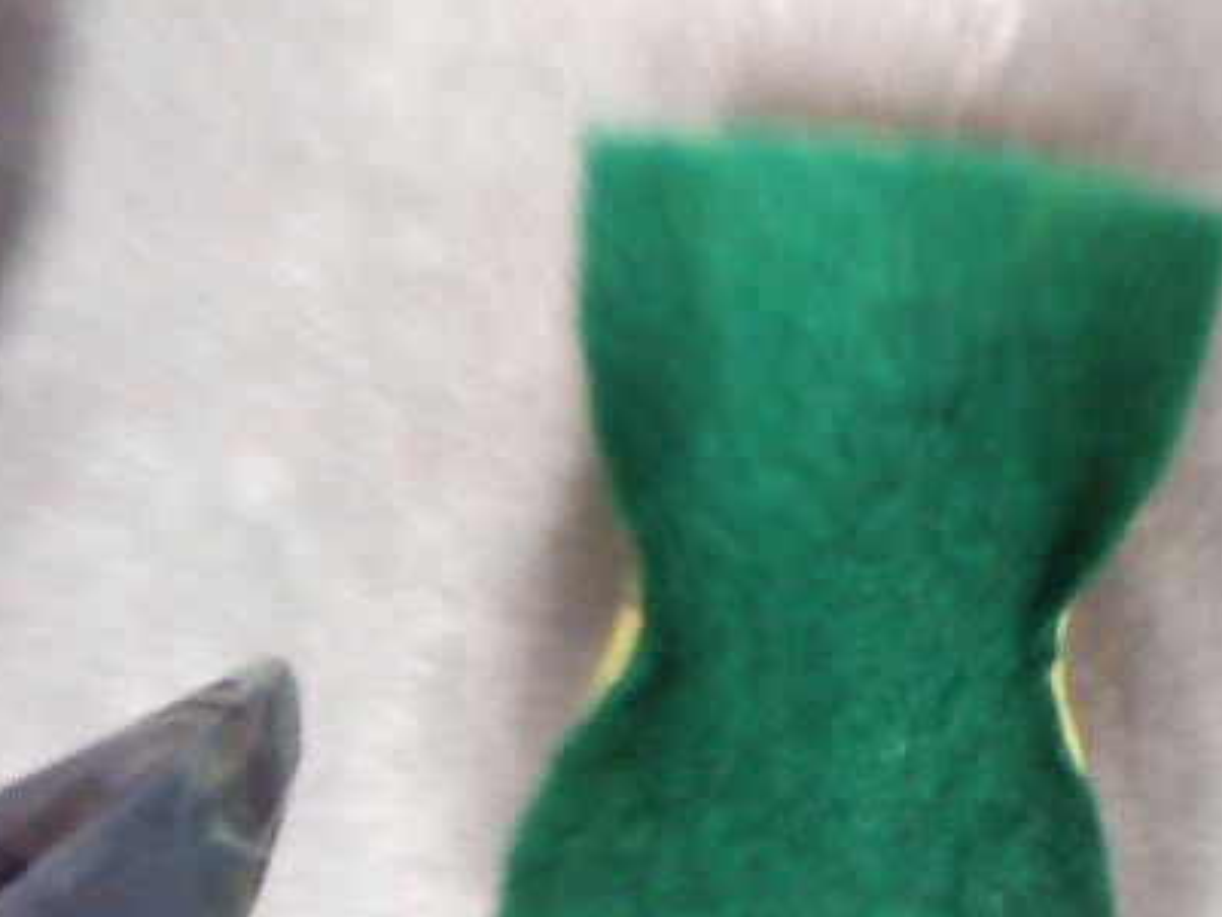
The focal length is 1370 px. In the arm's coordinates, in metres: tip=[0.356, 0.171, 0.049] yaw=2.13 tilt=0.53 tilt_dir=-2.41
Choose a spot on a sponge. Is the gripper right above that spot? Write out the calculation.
Sponge: at (848, 772)
Going straight down, the gripper lands at: (783, 693)
Gap right in the image: about 0.006 m
Gap up in the image: about -0.007 m
Image right, in the arm's axes = (cos(yaw), sin(yaw)) = (cos(2.13), sin(2.13)) = (-0.531, 0.848)
Image up, in the arm's axes = (-sin(yaw), cos(yaw)) = (-0.848, -0.531)
Move = gap right * image right + gap up * image up = 0.006 * (-0.531, 0.848) + (-0.007) * (-0.848, -0.531) = (0.003, 0.009) m
Target = tip + move = (0.356, 0.171) + (0.003, 0.009) = (0.359, 0.180) m
Length of the move = sqrt(0.003^2 + 0.009^2) = 0.009 m
Lined up (within 0.02 m)? 0.009 < 0.02, so yes
